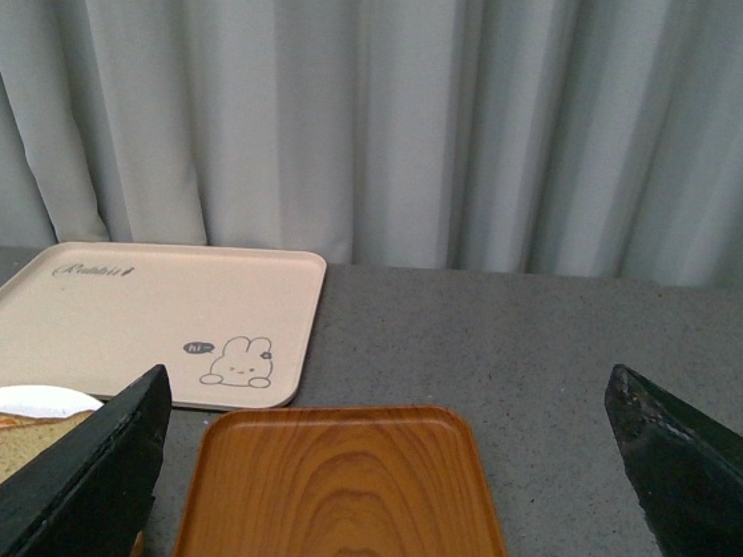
Distance from the jaw tips to the orange tray at pixel (299, 488) along the approach axis?
[a] 18.7 cm
[b] 9.9 cm
[a]
In end-effector terms, how much left/right and up/down until the tool tip points at the orange tray at pixel (299, 488)?
[a] 3.5 cm to the right, 28.6 cm up
[b] 3.5 cm to the left, 28.6 cm up
[c] 3.5 cm to the right, 28.6 cm down
[d] 3.5 cm to the left, 28.6 cm down
[d]
